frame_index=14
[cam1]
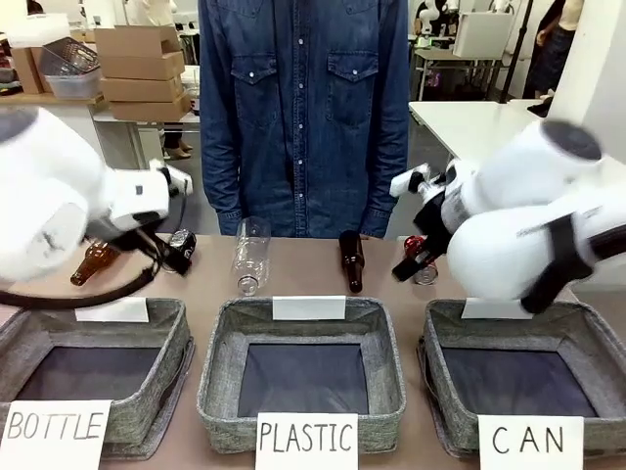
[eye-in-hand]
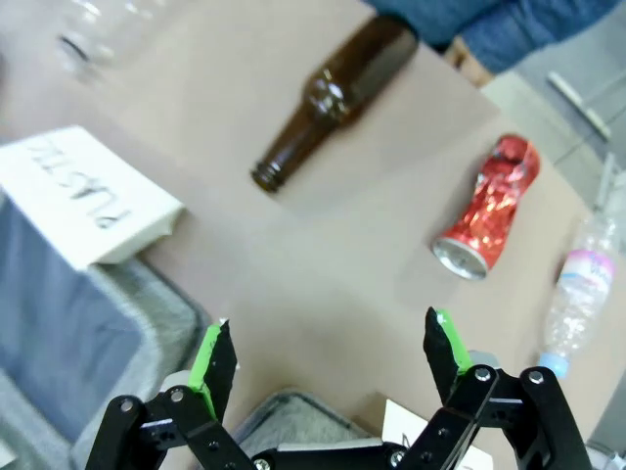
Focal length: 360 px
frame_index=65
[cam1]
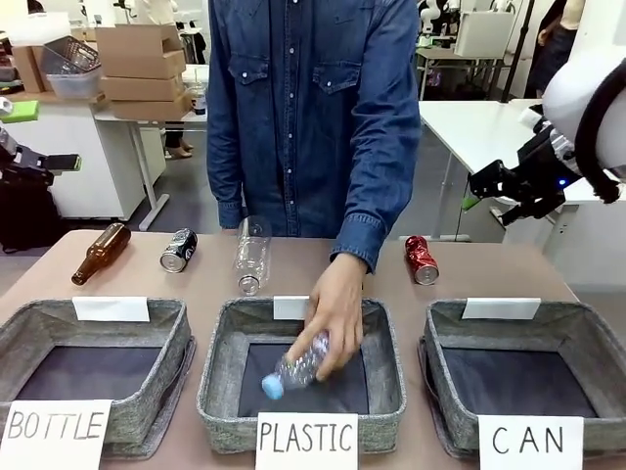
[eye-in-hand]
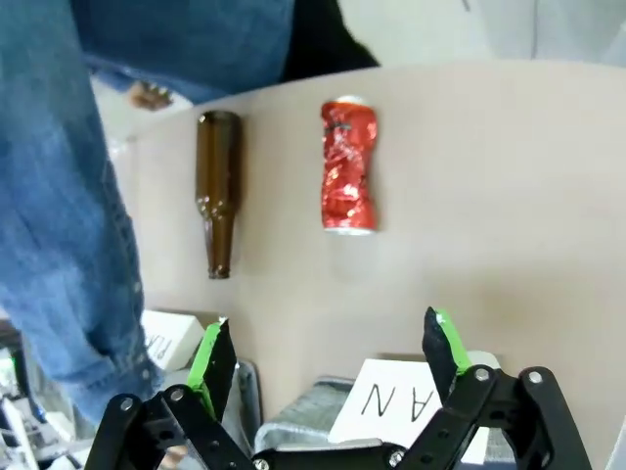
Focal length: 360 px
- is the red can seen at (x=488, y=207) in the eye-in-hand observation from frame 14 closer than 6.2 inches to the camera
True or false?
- False
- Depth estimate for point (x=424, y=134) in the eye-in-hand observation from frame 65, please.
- About 12.5 inches
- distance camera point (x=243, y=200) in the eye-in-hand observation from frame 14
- About 11.1 inches
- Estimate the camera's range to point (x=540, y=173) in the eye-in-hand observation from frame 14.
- About 12.4 inches
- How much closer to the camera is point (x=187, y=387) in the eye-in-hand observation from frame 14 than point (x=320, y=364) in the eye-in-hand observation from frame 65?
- 10.4 inches
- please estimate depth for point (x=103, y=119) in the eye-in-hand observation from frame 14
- About 10.8 inches
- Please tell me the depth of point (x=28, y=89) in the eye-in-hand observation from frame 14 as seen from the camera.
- About 10.6 inches
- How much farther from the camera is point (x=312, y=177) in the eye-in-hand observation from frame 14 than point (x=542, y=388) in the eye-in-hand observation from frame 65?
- 8.2 inches
